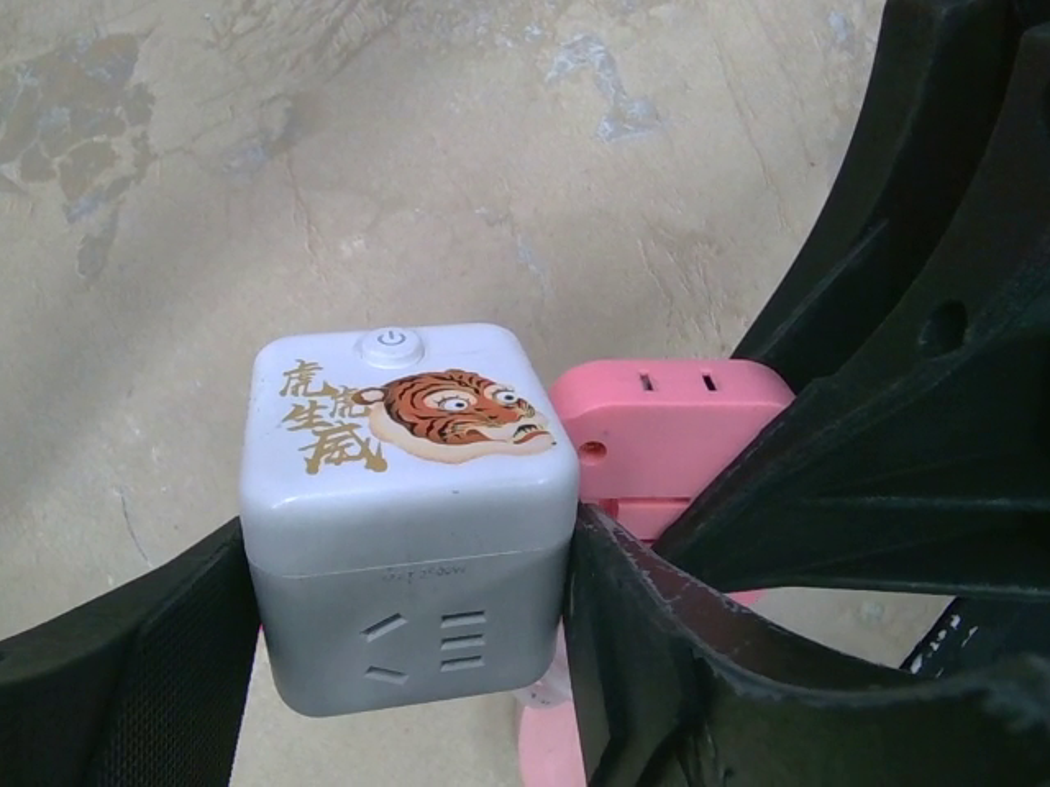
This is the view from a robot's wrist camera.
1. To carry something from the pink plug @ 663,418 over to the white cube socket @ 410,459, which direction in the camera image does the arm travel, left or right?
A) right
B) left
B
2. If a gripper meant to grasp the rightmost of the white cube socket @ 410,459 or the pink plug @ 663,418 in the image slipped onto the other one, which did it end up grasping?
A) the pink plug
B) the white cube socket
B
